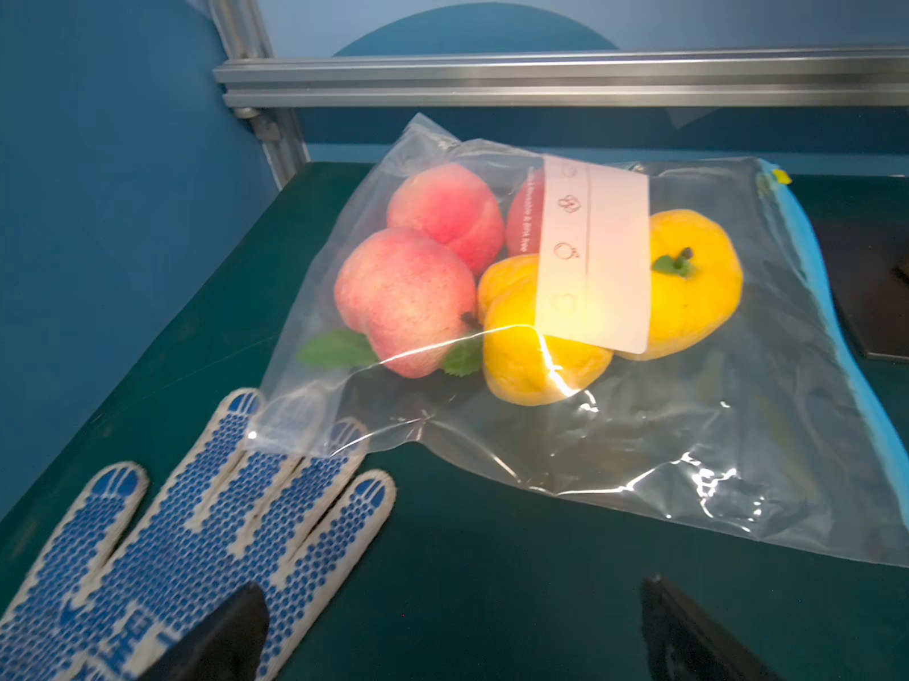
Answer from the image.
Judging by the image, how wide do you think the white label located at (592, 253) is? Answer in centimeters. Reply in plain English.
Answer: Width-wise, the white label located at (592, 253) comes in at 4.8 centimeters.
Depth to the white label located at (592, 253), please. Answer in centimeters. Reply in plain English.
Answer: The z-distance from the camera to the white label located at (592, 253) is 16.3 centimeters.
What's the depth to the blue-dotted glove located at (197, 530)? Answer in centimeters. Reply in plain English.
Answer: From the lens, the blue-dotted glove located at (197, 530) is about 18.5 centimeters away.
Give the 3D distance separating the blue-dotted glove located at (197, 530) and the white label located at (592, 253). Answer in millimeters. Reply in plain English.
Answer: A straight line from the blue-dotted glove located at (197, 530) to the white label located at (592, 253) would be 220 millimeters long.
